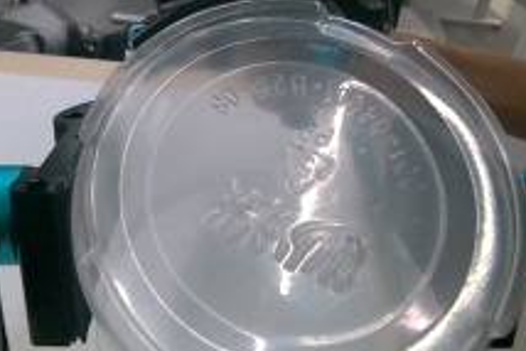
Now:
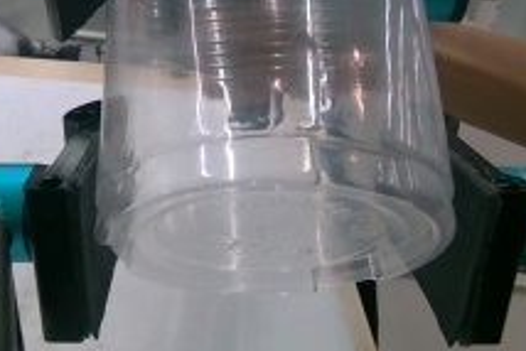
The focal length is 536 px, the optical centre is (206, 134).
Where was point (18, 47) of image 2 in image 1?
[67, 33]
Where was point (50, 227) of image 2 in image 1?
on the gripper
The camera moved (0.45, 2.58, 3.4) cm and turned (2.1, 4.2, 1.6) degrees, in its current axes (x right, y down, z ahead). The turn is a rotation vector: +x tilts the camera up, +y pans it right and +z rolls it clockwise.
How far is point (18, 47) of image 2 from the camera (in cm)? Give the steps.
In image 1: (67, 33)
Lens distortion: small
Without the rotation = (67, 33) rotated by (-2.1, -4.2, -1.6) degrees = (23, 56)
Shift in y = 56 − 47 = 9 px, too small to triangulate
Depth by eye ≈ 198.0 cm
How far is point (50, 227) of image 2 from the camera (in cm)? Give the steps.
In image 1: it moves with the camera, so can't triangulate
Depth by eye ≈ 8.1 cm
